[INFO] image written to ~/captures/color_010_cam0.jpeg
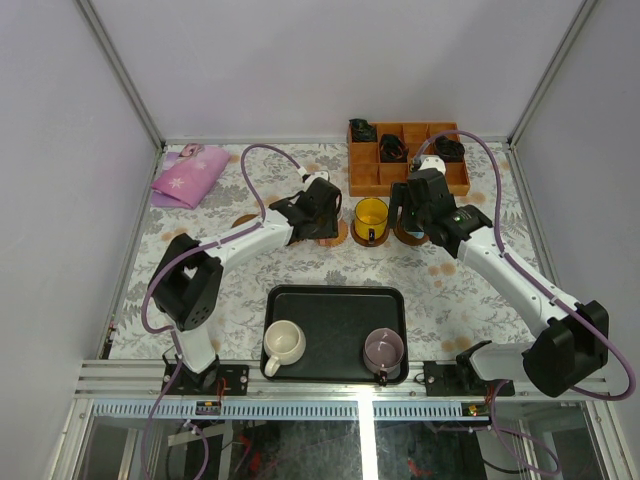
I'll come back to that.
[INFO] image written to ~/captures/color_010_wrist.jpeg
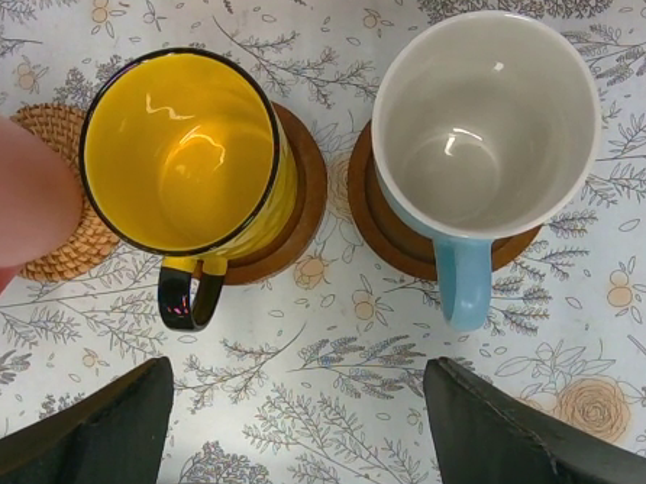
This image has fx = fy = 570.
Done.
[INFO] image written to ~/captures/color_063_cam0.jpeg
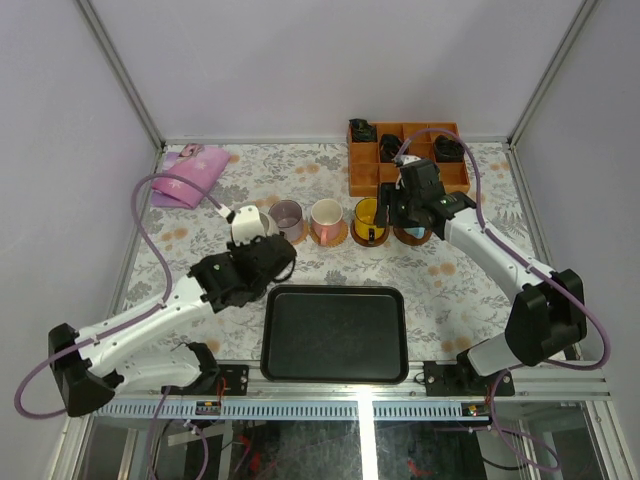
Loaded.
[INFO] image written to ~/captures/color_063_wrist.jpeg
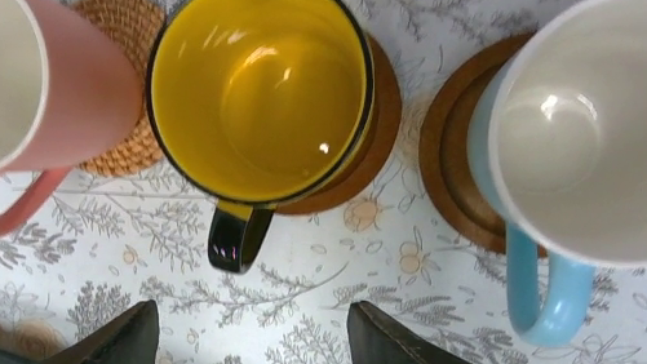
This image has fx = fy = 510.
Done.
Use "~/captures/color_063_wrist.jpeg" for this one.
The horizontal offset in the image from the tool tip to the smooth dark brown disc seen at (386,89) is 0.067m to the right.
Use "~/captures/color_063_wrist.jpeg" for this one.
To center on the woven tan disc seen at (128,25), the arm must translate left.
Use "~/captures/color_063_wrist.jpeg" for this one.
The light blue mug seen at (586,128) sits 0.192m from the gripper's fingertips.
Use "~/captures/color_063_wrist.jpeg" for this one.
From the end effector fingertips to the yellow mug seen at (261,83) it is 0.162m.
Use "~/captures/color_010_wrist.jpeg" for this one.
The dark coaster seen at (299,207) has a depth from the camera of 0.313m.
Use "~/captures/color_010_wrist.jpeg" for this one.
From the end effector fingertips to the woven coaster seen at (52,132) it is 0.272m.
